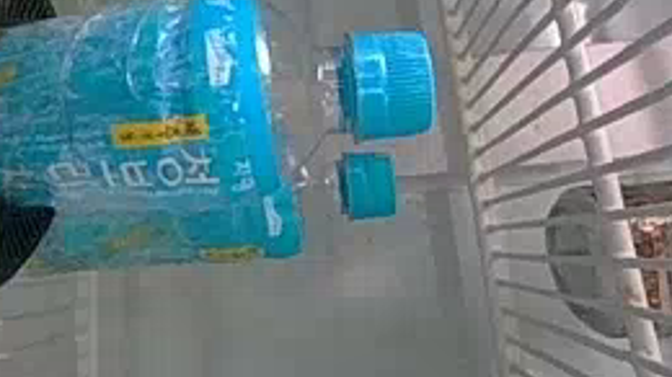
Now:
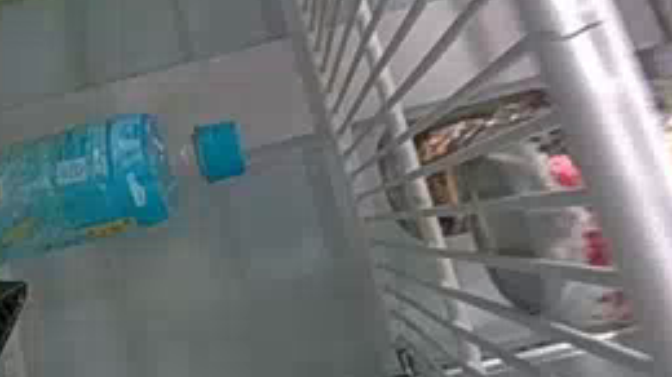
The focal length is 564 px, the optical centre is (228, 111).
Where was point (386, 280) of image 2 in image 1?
[513, 358]
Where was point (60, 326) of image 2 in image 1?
[138, 334]
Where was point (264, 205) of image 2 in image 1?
[377, 244]
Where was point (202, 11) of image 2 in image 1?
[336, 21]
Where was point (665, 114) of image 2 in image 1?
out of view
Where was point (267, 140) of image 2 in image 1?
hidden
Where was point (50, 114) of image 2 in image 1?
hidden
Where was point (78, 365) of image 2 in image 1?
out of view
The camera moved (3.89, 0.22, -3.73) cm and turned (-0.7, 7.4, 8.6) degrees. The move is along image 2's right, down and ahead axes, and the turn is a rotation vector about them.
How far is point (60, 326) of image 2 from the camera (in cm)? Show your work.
Match in image 1: (138, 334)
Lens distortion: small
Corrected for the turn = (138, 334) rotated by (0.7, -7.4, -8.6) degrees = (97, 348)
Parallax in x = 97 − 60 = 37 px
Pixels from centre = 97 − 228 = -131 px
Depth = (focal length × move right − pixels from centre × move ahead) ÷ parallax = (564 × 3.89 − (-131) × (-3.73)) ÷ 37 = (2193.96 − 488.63) ÷ 37 = 1705.33 ÷ 37 = 46.1 cm
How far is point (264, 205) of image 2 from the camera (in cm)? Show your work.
Match in image 1: (377, 244)
Lens distortion: small
Corrected for the turn = (377, 244) rotated by (0.7, -7.4, -8.6) degrees = (318, 216)
Parallax in x = 318 − 264 = 54 px
Pixels from centre = 318 − 228 = 90 px
Depth = (focal length × move right − pixels from centre × move ahead) ÷ parallax = (564 × 3.89 − 90 × (-3.73)) ÷ 54 = (2193.96 − (-335.7)) ÷ 54 = 2529.66 ÷ 54 = 46.8 cm
